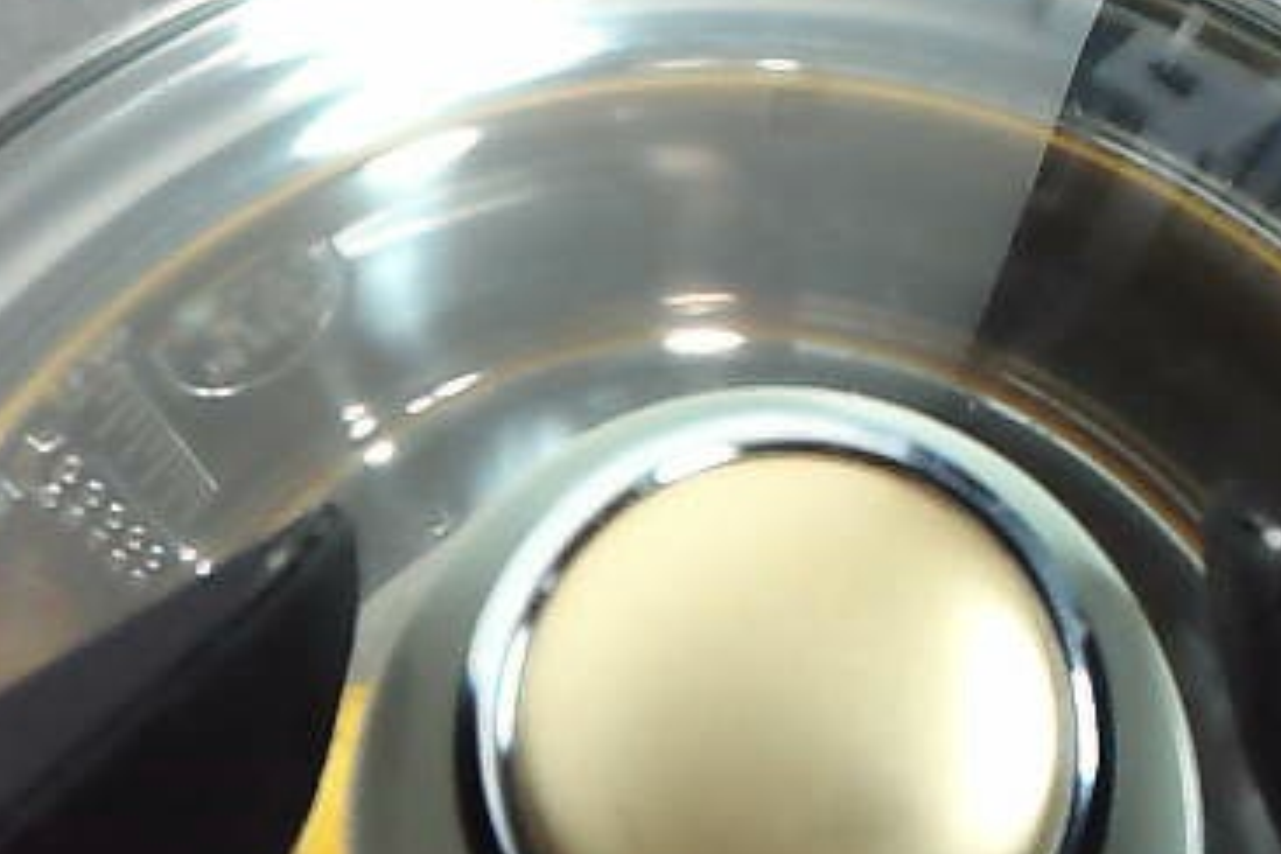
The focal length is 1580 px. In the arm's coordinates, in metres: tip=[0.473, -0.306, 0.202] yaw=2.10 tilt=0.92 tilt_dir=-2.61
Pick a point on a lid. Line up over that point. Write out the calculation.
Lid: pixel (470, 183)
Spot straight below the gripper: (780, 551)
Gap right in the image ≈ -0.042 m
Gap up in the image ≈ 0.073 m
Image right, in the arm's axes = (cos(yaw), sin(yaw)) = (cos(2.10), sin(2.10)) = (-0.505, 0.863)
Image up, in the arm's axes = (-sin(yaw), cos(yaw)) = (-0.863, -0.505)
Move = gap right × image right + gap up × image up = -0.042 × (-0.505, 0.863) + 0.073 × (-0.863, -0.505) = (-0.042, -0.073) m
Target = tip + move = (0.473, -0.306) + (-0.042, -0.073) = (0.431, -0.379) m
Length of the move = √((-0.042)² + (-0.073)²) = 0.084 m
Lined up already (within 0.02 m)? 0.084 ≥ 0.02, so no
